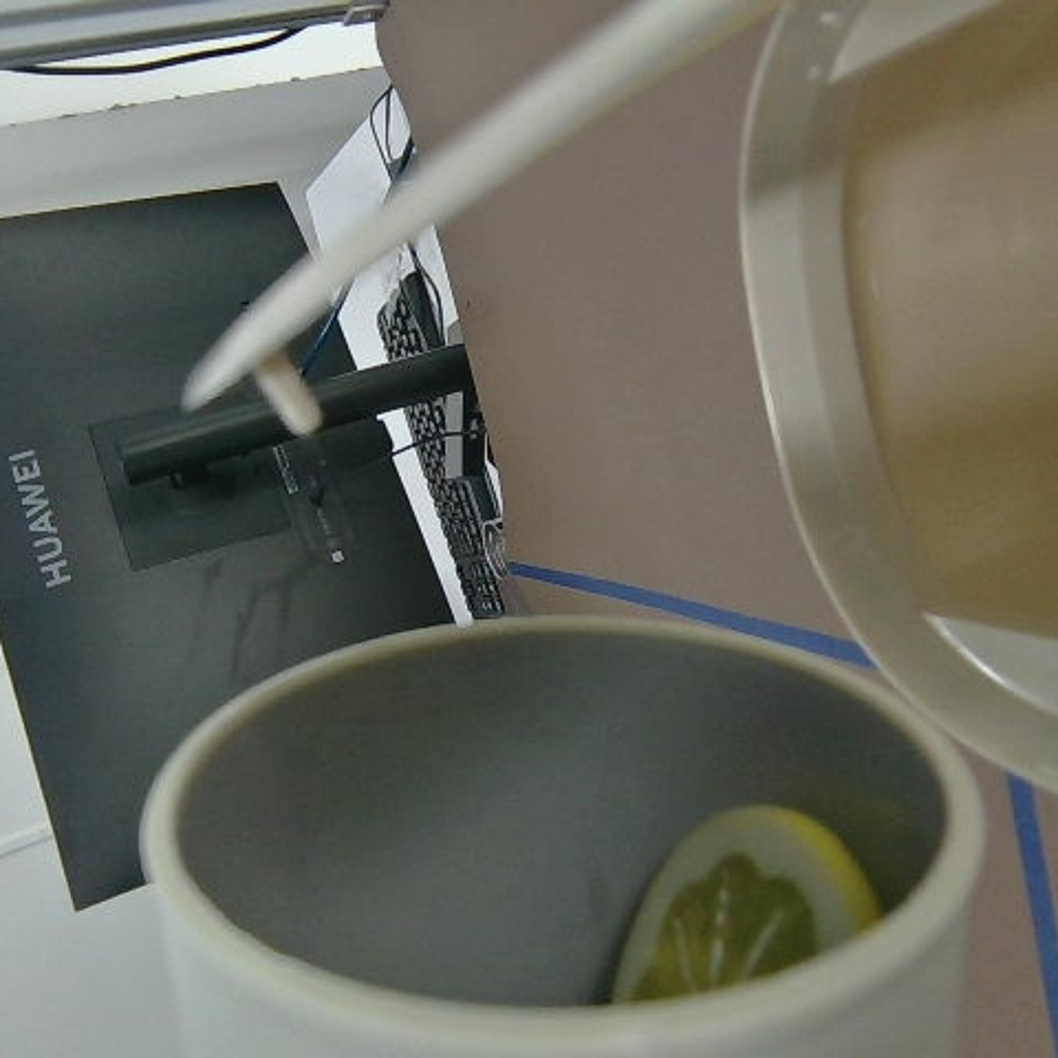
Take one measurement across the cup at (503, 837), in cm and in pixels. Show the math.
Actual size ≈ 9.4 cm
Endpoints: (142, 837), (981, 837)
Size in pixels = 981 − 142 = 839 px
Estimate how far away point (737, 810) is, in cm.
13.7
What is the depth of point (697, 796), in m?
0.143
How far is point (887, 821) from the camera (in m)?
0.131
